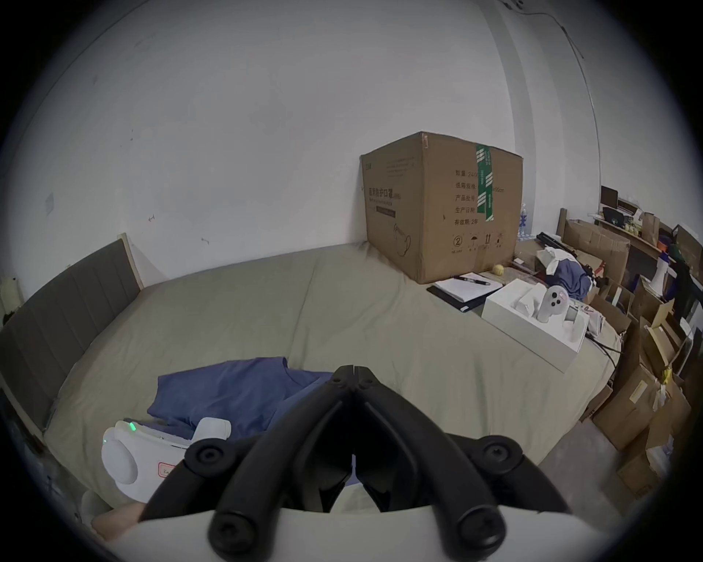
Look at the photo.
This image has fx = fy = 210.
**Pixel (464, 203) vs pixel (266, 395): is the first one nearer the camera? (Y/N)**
N

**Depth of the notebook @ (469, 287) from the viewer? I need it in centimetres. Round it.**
That's 62 cm.

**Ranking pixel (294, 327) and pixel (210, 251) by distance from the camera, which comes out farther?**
Pixel (210, 251) is the farther one.

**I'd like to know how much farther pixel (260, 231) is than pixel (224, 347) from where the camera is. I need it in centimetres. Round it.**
Pixel (260, 231) sits 59 cm further back.

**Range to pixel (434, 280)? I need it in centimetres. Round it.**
The camera is 70 cm from pixel (434, 280).

